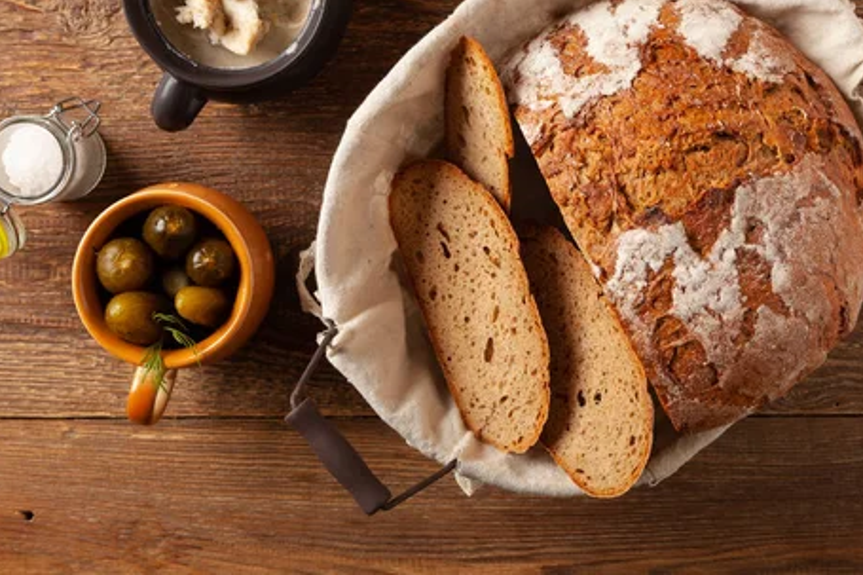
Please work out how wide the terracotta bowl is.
Width-wise, the terracotta bowl comes in at 92 millimeters.
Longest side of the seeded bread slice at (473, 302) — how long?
The real-world length of the seeded bread slice at (473, 302) comes to approximately 143 millimeters.
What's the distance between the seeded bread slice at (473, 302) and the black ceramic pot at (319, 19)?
The seeded bread slice at (473, 302) and the black ceramic pot at (319, 19) sit about 150 millimeters from each other.
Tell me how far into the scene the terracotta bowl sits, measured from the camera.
Measured from the camera, the terracotta bowl is 752 millimeters away.
